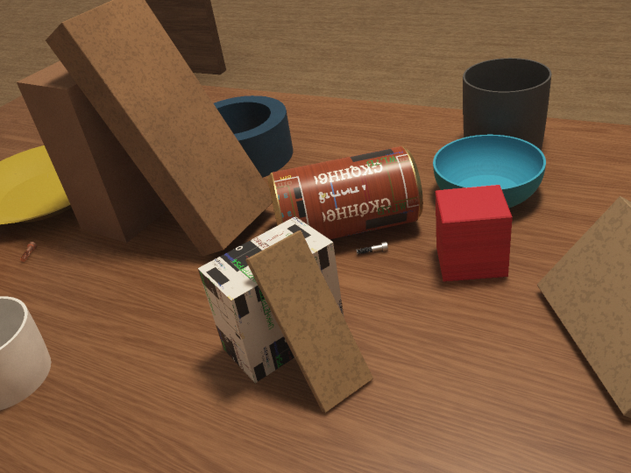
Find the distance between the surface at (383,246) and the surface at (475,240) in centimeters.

About 8.6 centimetres.

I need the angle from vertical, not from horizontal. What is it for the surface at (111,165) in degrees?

About 0°.

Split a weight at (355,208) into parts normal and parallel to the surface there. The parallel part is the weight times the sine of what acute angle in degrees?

About 77°.

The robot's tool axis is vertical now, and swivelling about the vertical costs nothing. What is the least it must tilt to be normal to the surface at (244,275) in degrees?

About 0°.

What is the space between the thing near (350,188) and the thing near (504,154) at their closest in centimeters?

About 2.3 centimetres.

